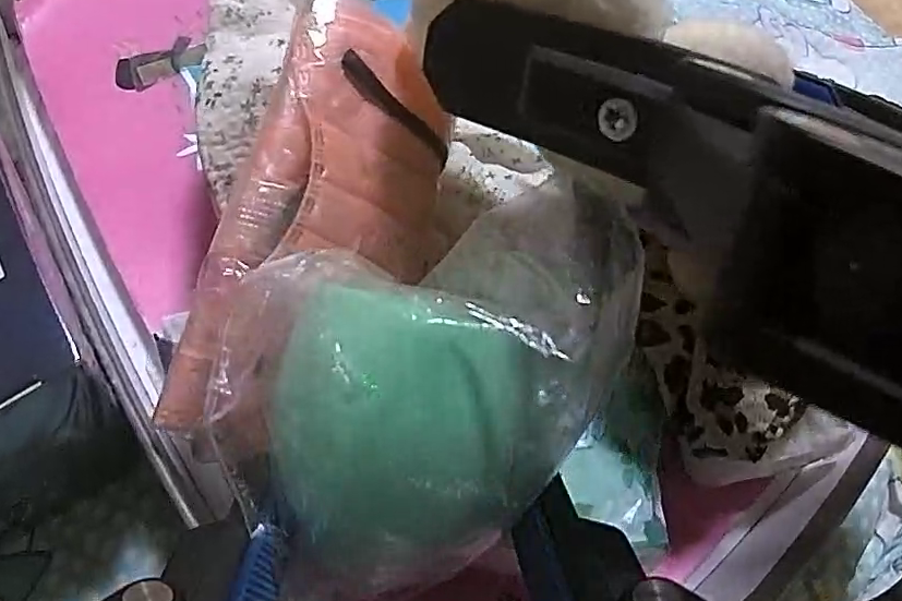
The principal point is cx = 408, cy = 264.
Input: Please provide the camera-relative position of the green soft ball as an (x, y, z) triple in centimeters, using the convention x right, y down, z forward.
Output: [-0.1, 1.3, 8.7]
